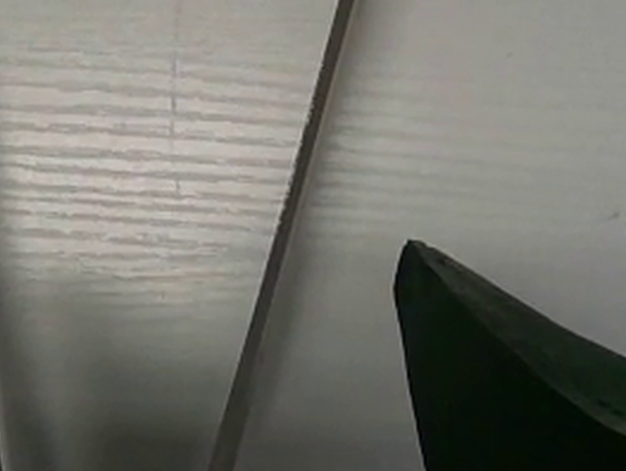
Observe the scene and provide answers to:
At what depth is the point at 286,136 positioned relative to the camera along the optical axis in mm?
197

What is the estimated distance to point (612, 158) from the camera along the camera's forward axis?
0.20 m

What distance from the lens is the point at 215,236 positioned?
0.643ft

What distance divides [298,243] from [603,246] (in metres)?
0.06

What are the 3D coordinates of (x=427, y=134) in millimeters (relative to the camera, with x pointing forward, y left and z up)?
(198, -23, 21)

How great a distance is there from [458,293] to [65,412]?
0.340ft

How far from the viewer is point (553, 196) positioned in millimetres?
198

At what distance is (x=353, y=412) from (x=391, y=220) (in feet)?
0.13

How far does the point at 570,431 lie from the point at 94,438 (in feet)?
0.42

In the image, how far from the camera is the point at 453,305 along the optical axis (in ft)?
0.41

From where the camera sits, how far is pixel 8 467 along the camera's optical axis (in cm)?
19.4

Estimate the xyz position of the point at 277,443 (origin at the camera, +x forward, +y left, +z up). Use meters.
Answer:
(0.196, 0.008, -0.043)

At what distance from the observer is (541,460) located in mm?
97

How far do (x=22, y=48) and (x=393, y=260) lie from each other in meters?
0.09

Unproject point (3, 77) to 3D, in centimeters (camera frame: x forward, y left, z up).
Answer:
(19.5, 6.7, 3.4)

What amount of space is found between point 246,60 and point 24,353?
0.08 meters

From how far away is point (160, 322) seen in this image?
0.641ft

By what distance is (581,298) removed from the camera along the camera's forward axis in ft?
0.65
